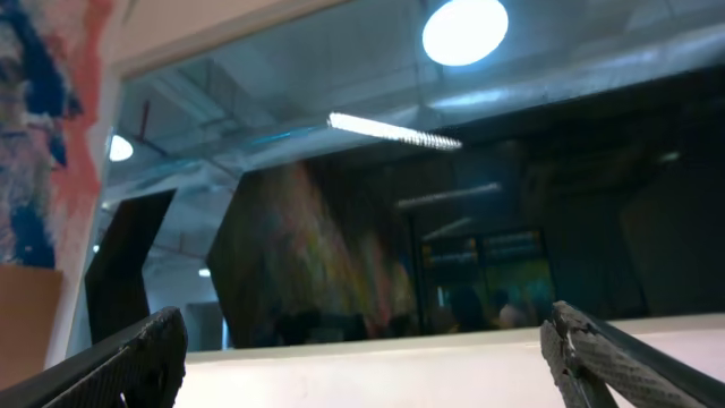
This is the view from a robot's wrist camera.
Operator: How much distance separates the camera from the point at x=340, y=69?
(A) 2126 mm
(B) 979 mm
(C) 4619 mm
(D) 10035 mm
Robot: B
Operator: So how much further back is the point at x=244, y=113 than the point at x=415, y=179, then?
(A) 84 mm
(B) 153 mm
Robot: B
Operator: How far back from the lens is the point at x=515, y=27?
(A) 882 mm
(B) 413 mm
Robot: A
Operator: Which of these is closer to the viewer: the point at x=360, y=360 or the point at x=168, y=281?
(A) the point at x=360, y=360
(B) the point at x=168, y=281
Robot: A
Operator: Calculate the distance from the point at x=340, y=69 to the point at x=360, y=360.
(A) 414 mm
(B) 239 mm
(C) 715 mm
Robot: C
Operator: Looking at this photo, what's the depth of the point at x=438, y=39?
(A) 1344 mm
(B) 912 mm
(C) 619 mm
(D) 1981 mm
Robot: B
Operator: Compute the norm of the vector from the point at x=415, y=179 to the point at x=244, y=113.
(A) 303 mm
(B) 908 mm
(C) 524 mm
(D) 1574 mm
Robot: C
